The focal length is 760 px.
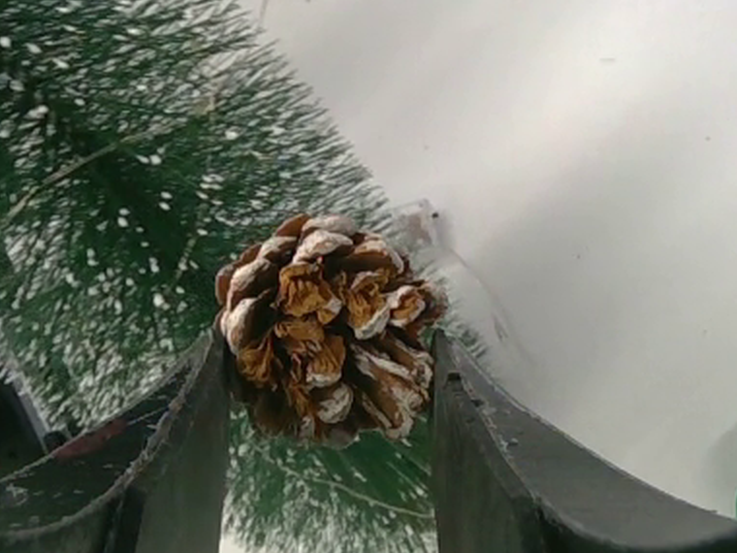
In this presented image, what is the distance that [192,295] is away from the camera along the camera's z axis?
16.9 cm

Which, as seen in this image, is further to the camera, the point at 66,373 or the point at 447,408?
the point at 66,373

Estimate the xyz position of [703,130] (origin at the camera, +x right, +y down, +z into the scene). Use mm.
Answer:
(179, -78, 407)

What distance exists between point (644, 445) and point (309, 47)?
0.338 meters

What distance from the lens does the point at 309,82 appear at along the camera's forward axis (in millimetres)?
516

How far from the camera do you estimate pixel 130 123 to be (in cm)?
15.5

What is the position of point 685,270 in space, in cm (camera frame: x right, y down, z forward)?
(16.0, -0.3, 38.6)

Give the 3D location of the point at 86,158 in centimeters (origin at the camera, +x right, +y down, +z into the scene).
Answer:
(-5.8, -2.4, 15.4)

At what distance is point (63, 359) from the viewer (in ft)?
0.562

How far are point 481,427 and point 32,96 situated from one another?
0.355ft

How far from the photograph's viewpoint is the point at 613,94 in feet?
1.422

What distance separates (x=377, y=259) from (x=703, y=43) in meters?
0.370

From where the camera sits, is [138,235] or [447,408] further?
[138,235]

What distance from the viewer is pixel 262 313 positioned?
0.428ft

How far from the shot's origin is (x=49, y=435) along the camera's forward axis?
475mm

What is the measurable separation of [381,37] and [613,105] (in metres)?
0.165

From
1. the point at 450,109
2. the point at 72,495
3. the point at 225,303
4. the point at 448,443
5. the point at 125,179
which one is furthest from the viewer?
the point at 450,109

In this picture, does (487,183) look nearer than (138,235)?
No

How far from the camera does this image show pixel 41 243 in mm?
158

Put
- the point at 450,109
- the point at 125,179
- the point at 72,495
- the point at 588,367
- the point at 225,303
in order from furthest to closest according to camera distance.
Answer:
the point at 450,109 > the point at 588,367 > the point at 125,179 > the point at 225,303 > the point at 72,495

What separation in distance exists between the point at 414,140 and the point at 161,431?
1.288 feet

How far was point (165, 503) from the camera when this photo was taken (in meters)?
0.077

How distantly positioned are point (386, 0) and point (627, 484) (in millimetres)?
483
